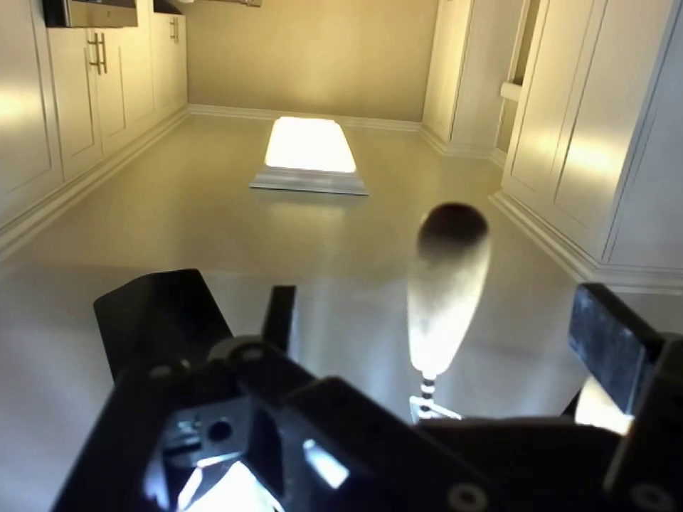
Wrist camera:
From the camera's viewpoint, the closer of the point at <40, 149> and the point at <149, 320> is the point at <149, 320>.
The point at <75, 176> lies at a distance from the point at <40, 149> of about 0.30 m.
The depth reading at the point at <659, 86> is 1.45 m.
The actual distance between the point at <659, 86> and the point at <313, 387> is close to 1.69 m.
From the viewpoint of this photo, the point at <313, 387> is 0.10 m away.
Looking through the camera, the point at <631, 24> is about 1.56 m away.
